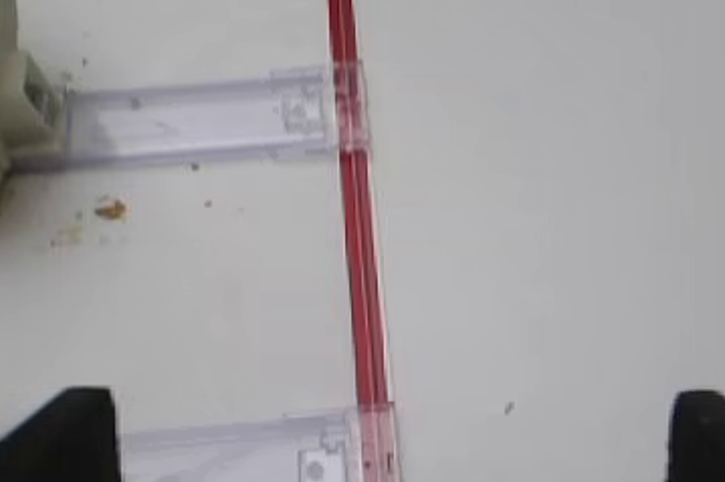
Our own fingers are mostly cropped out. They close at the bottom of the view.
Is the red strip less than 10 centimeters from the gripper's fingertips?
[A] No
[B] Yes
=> A
